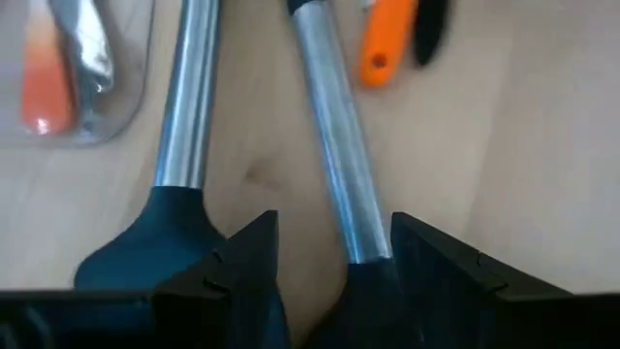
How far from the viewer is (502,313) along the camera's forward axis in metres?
0.055

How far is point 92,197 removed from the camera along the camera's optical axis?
14.2 centimetres

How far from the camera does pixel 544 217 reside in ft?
0.426

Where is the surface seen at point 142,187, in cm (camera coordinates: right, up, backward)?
(-7.5, -0.7, -14.1)

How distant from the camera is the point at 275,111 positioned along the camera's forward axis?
14.2 cm

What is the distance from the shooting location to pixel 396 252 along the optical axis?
10.1 cm

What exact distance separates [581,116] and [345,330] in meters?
0.134

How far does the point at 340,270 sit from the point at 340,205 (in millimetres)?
28

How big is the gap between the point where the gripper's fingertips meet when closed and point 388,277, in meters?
0.034

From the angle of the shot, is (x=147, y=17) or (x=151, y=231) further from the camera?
(x=147, y=17)

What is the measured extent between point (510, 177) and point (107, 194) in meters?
0.177

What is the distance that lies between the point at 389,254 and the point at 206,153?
0.269 feet

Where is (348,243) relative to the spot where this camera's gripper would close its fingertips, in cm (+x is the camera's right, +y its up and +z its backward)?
(0.6, -1.1, -2.0)

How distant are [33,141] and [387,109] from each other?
0.165 metres

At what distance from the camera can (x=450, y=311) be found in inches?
2.77

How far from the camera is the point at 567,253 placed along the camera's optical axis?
0.419 ft

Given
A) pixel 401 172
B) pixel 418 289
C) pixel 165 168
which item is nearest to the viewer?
pixel 418 289

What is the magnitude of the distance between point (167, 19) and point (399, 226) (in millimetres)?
142

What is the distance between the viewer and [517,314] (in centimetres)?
5.2

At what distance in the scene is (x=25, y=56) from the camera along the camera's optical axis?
0.152 m

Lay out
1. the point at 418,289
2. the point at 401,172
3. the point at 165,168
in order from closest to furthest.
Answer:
the point at 418,289, the point at 165,168, the point at 401,172

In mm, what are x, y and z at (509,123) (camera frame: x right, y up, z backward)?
(87, 21, -135)

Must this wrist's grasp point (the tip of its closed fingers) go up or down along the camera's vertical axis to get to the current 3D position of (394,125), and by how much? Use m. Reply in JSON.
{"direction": "up", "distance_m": 0.039}

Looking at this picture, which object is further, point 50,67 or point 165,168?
point 50,67

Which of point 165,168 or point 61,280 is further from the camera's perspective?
point 61,280

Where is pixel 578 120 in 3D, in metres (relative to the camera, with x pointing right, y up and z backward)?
(0.116, 0.022, -0.134)

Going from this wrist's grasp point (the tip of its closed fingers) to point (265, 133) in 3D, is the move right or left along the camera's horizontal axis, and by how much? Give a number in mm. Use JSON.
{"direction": "left", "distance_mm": 30}
